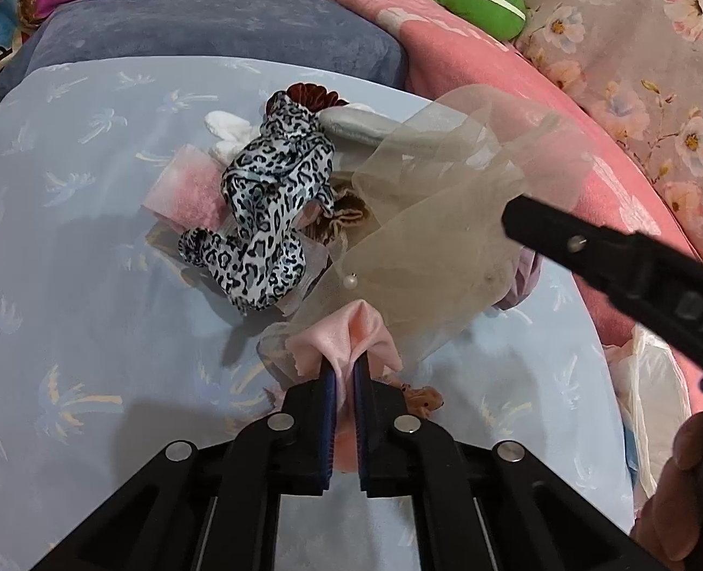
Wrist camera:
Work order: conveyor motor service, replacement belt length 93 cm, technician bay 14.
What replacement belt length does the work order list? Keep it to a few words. 93 cm
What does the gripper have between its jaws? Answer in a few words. A piece of pink fabric
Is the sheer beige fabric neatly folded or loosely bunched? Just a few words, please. Loosely bunched up
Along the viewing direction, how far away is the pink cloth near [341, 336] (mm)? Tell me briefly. Roughly 115 millimeters.
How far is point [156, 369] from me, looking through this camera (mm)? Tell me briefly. It's 142 millimeters away.
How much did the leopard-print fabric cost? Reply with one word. Unknown
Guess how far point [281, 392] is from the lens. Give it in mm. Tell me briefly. Looks like 160 millimeters.
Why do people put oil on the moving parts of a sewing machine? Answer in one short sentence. Oil reduces friction and wear so the parts move smoothly.
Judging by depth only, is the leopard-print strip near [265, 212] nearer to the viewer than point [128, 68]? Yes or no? yes
